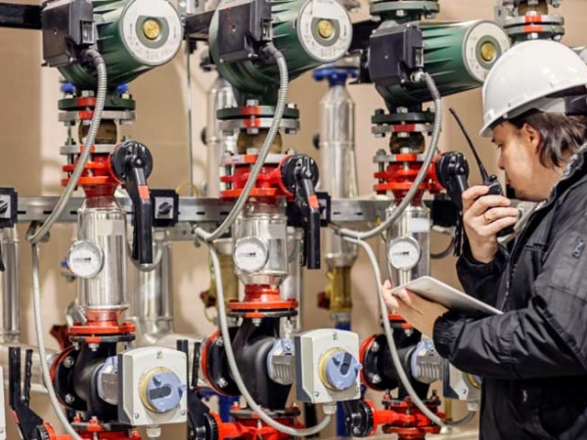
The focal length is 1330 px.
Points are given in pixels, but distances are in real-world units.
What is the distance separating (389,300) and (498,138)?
328 mm

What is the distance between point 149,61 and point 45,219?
43cm

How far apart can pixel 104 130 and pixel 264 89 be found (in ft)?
1.34

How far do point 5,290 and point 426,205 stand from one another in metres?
1.09

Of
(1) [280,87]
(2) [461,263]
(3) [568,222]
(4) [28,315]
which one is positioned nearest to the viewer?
(3) [568,222]

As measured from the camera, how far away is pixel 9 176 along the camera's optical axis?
382cm

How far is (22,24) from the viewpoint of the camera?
10.1 ft

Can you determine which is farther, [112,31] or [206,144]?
[206,144]

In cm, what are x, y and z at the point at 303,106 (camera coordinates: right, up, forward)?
(3, 37, 433)

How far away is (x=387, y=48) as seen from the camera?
126 inches

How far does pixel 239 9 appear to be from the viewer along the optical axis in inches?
119

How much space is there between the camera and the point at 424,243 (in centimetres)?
332

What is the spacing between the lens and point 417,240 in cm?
331

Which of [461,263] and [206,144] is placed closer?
[461,263]

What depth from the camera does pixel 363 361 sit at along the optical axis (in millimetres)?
3381

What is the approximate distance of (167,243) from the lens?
3494 mm

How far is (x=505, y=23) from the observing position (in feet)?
11.3

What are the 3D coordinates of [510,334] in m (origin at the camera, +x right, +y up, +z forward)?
(0.33, -0.17, 2.01)

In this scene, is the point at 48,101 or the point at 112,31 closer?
the point at 112,31

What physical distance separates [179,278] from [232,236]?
90 centimetres

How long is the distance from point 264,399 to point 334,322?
1127 mm

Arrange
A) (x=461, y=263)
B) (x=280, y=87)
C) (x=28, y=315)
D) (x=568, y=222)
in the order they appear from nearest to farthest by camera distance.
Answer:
(x=568, y=222), (x=461, y=263), (x=280, y=87), (x=28, y=315)

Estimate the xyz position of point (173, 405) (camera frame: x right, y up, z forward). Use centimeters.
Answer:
(-26, -40, 290)
